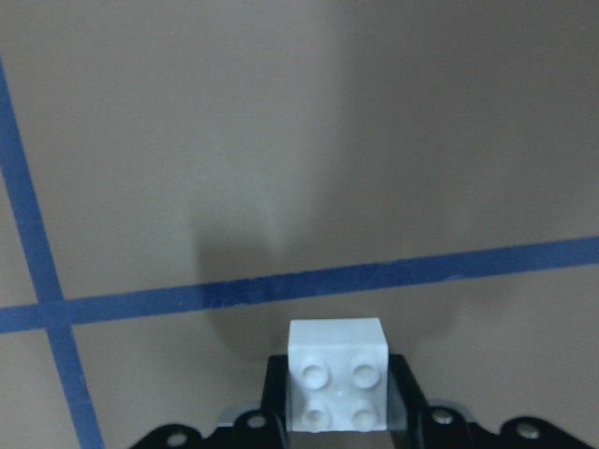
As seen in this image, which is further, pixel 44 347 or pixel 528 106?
pixel 44 347

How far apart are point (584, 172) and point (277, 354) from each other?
0.403 ft

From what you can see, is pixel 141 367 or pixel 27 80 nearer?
pixel 27 80

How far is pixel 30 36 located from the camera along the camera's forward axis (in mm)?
136

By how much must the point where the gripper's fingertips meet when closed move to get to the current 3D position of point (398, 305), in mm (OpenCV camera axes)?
(22, -29, -4)

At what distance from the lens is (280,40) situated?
0.135 metres

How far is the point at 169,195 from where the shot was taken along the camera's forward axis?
147 mm

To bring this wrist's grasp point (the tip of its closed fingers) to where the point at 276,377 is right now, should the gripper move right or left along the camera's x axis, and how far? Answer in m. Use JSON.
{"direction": "left", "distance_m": 0.021}

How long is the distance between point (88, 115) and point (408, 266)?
119 millimetres

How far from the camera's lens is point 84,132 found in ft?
0.468

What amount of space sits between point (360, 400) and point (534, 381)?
0.226 feet

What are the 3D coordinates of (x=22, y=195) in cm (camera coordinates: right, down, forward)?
(-9.6, -1.0, 14.8)

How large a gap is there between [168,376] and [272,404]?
2.30 inches

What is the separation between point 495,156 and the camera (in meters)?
0.141

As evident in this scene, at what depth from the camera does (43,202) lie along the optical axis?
0.487ft

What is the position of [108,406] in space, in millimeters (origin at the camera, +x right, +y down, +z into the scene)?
(-76, 71, 167)

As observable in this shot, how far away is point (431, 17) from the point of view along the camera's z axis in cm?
13.2

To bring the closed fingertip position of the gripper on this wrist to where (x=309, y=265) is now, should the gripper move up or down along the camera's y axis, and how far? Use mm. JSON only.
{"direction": "up", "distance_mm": 44}

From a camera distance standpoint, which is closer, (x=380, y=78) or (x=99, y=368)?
(x=380, y=78)

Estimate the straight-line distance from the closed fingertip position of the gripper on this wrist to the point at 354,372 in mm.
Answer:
21

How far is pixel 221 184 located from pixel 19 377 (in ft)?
0.361

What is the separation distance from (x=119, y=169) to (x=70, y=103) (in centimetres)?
2.6

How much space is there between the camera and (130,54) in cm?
13.7

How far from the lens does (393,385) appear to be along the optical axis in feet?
0.457

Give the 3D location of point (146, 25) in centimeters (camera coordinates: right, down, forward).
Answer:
(-4.9, -6.2, 13.5)
